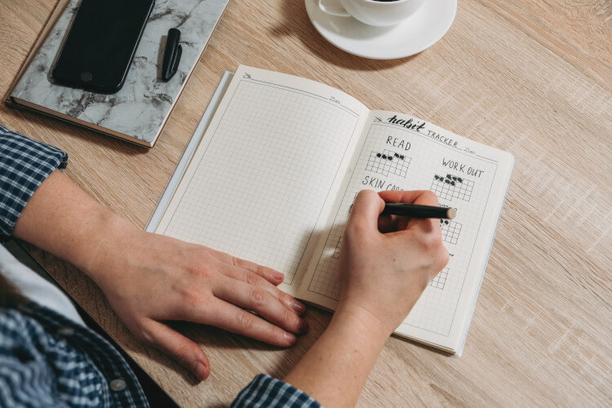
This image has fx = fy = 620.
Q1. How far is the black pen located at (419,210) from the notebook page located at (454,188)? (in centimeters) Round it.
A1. approximately 8 centimeters

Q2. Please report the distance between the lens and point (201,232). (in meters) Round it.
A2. approximately 0.62 meters

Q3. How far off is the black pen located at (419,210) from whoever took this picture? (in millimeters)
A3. approximately 564 millimeters

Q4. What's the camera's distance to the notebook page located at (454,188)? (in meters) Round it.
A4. approximately 0.63 meters

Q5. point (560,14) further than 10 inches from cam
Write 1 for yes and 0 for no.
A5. 1

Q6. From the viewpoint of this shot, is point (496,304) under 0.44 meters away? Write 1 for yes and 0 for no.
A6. 0

